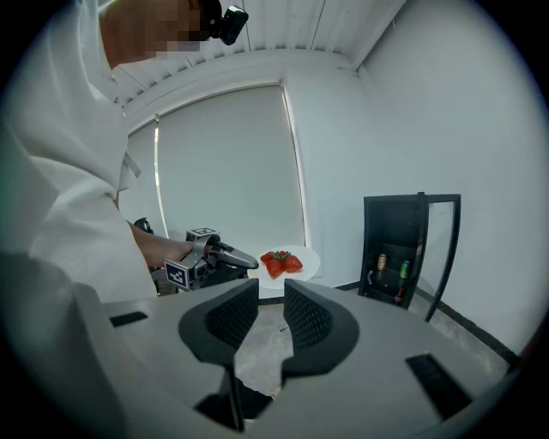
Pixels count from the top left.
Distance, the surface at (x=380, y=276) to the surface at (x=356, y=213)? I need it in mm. 626 mm
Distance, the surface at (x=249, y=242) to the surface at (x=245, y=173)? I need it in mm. 726 mm
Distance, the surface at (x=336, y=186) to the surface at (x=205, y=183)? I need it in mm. 1361 mm
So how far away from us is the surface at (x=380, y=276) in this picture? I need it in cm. 83.2 cm
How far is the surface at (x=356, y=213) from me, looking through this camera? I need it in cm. 117.9 cm
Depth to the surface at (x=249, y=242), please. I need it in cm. 137.1 cm
